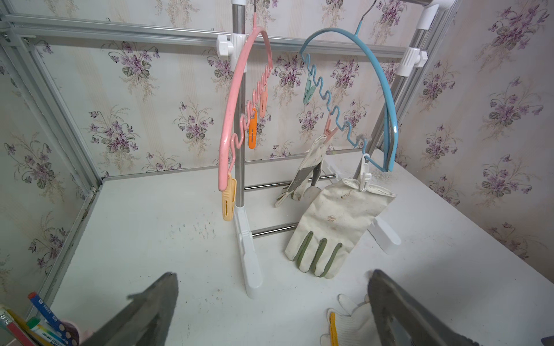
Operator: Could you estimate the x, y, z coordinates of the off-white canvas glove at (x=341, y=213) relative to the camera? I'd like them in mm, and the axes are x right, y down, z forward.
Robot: (150, 89, 430)
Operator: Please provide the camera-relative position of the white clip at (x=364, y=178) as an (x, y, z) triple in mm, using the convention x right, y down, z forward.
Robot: (174, 14, 372)
